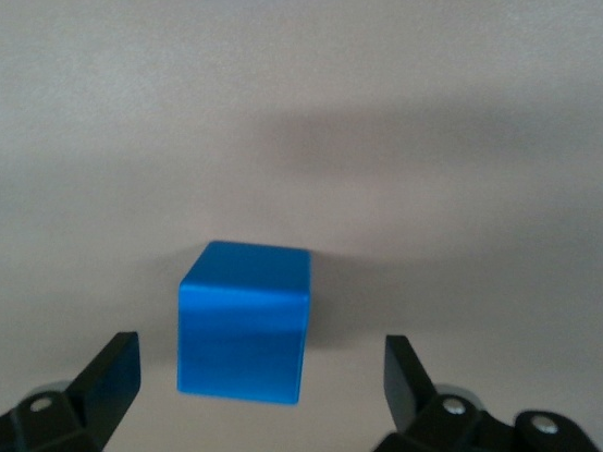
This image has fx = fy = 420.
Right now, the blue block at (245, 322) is 1.5 cm from the gripper tips.
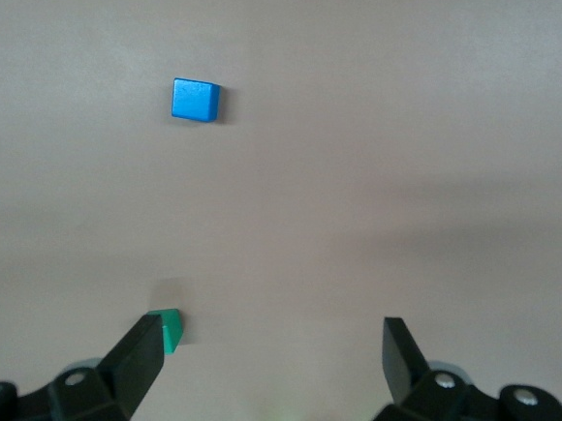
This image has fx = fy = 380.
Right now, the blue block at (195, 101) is 38.2 cm from the gripper tips.
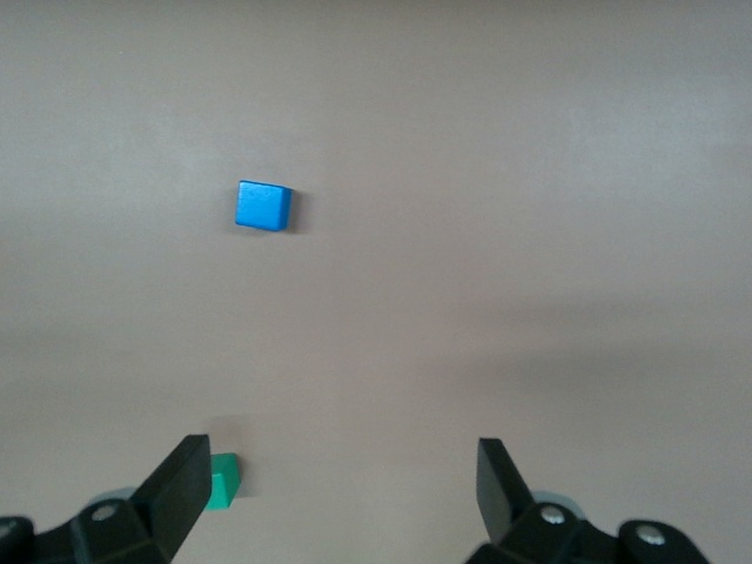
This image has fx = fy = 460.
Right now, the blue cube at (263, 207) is 38.5 cm from the gripper tips.
